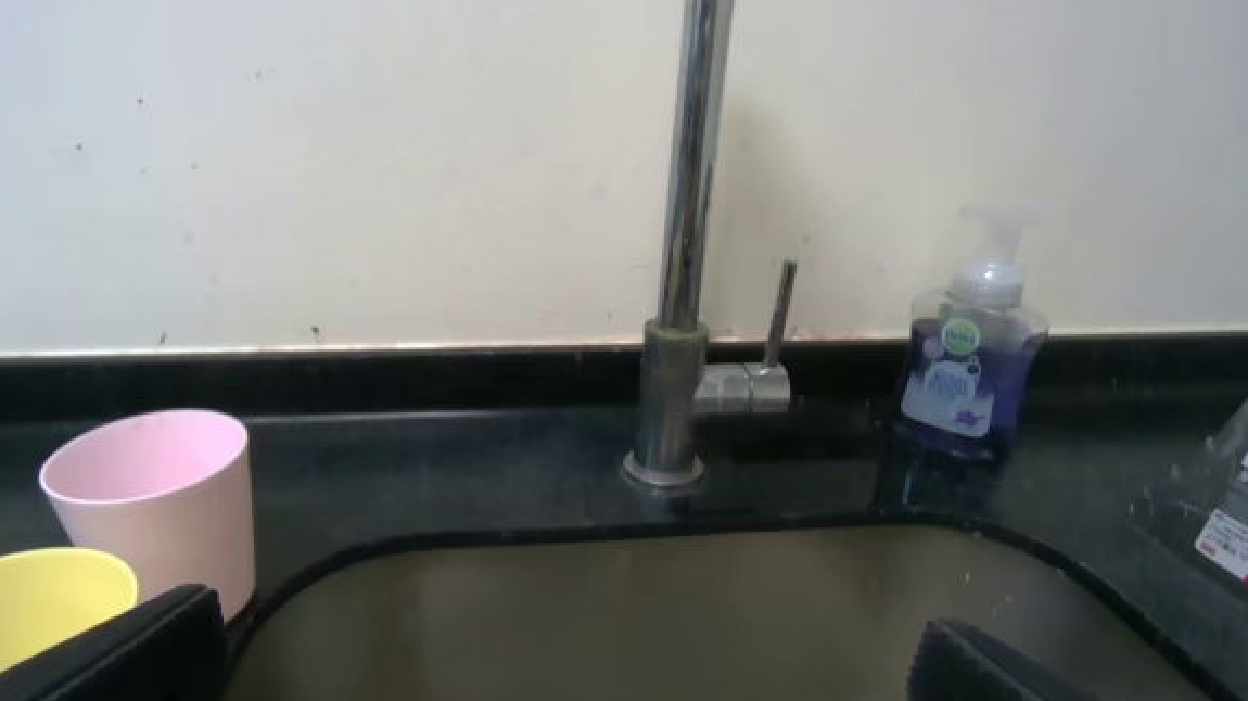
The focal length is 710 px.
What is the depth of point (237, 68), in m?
0.40
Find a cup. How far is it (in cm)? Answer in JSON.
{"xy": [187, 539], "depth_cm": 28.2}
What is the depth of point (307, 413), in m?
0.49
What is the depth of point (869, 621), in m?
0.43
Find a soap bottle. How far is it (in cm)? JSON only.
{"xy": [977, 335], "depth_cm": 45.1}
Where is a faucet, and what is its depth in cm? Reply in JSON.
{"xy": [684, 387], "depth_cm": 40.8}
